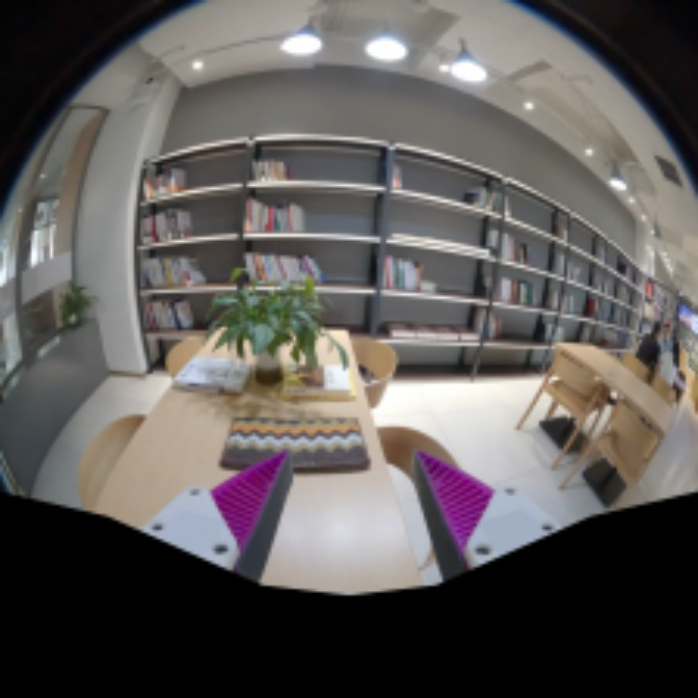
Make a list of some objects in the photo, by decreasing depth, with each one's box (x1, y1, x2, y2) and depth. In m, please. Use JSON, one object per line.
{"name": "metal bookshelf", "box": [134, 134, 657, 377], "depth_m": 2.375}
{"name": "wooden chair", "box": [352, 337, 399, 408], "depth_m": 1.343}
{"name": "wooden chair", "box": [165, 337, 206, 377], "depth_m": 1.074}
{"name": "book", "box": [280, 365, 355, 399], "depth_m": 0.849}
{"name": "book", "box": [174, 355, 249, 393], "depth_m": 0.833}
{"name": "wooden chair", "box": [377, 427, 455, 570], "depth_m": 0.763}
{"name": "book", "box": [221, 418, 371, 474], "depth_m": 0.625}
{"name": "wooden table", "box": [97, 330, 421, 592], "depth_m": 0.422}

